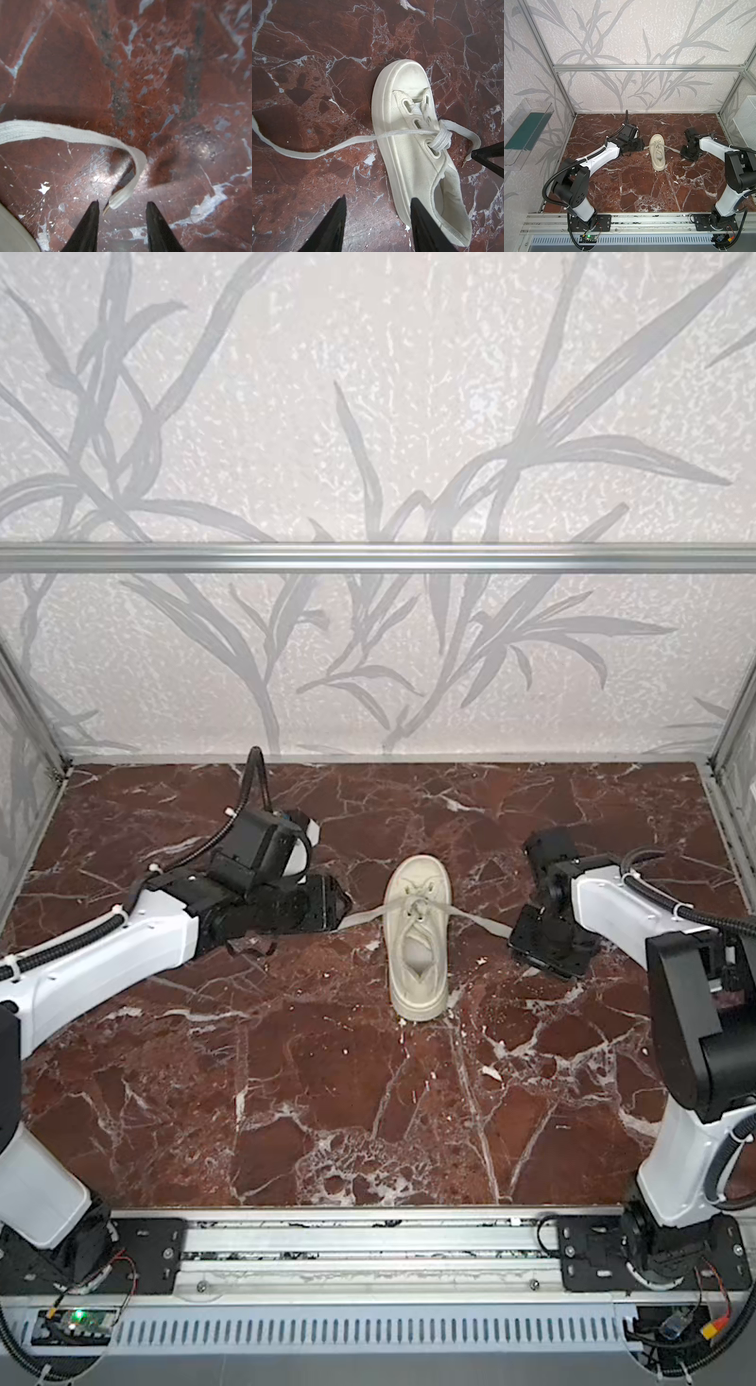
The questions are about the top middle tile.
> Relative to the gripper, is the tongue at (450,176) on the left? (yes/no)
no
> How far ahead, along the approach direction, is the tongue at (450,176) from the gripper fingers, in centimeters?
approx. 7.4 cm
